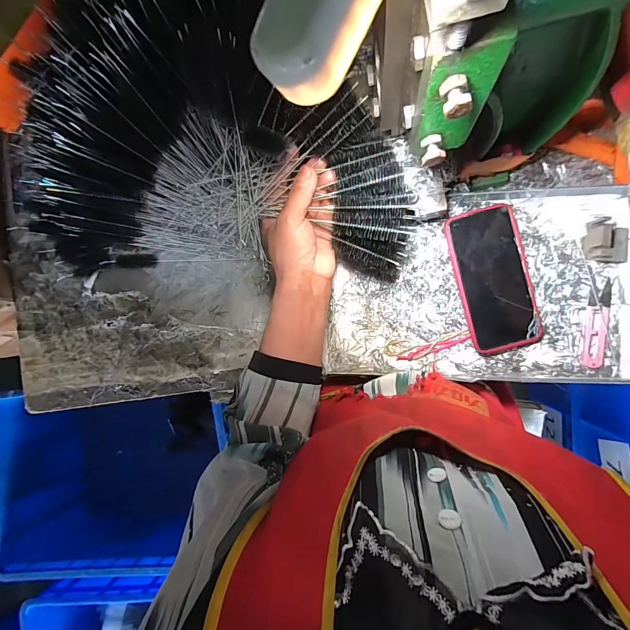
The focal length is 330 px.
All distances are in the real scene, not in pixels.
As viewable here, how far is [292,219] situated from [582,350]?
14.18 inches

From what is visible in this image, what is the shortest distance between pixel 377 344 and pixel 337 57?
352mm

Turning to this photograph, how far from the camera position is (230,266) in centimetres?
45.6

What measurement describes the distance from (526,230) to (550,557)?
341mm

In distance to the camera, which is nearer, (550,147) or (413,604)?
(413,604)

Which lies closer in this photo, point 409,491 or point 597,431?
point 409,491

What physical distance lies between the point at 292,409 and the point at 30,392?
44.3 centimetres

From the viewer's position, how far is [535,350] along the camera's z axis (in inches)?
15.40

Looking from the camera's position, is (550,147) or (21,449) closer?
(550,147)

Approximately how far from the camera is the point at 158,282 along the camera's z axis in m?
0.474

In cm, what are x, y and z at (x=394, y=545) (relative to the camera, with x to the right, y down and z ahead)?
(4.2, 12.2, 17.7)

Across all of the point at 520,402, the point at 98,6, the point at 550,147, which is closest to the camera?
the point at 98,6

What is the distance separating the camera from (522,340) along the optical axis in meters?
0.384

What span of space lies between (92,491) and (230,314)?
0.861 meters

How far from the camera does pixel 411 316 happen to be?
0.413 meters

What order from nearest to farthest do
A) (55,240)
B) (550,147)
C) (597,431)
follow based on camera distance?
(550,147) → (55,240) → (597,431)

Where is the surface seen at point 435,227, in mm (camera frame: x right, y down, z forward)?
(141, -102, 390)

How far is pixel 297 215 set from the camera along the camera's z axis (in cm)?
30.7

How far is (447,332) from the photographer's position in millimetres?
404

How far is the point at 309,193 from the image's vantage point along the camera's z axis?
310 millimetres

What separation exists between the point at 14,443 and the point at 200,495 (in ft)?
2.661

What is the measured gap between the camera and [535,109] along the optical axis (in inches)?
12.67

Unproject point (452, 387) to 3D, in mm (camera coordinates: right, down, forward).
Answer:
(151, 79, 365)
